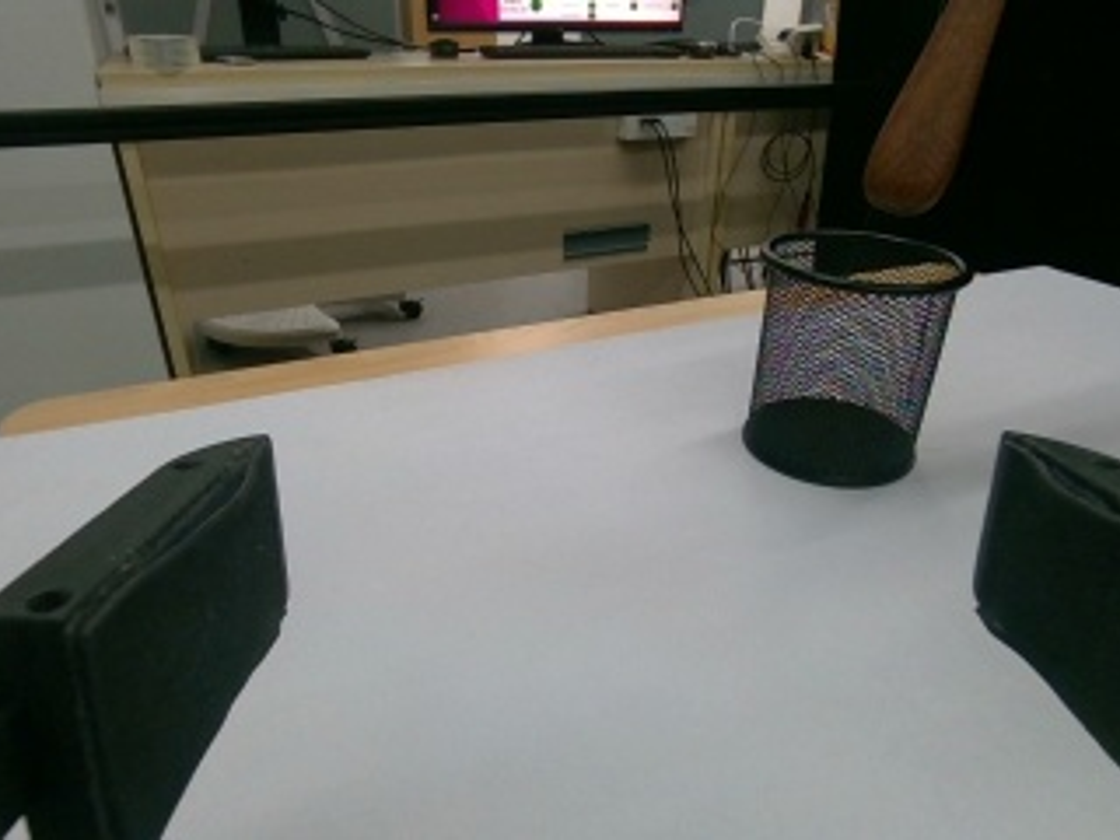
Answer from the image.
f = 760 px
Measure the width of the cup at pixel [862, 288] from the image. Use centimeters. 7.6 centimeters
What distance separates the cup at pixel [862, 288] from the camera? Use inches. 12.0 inches
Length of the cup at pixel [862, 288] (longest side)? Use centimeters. 12.3 centimeters
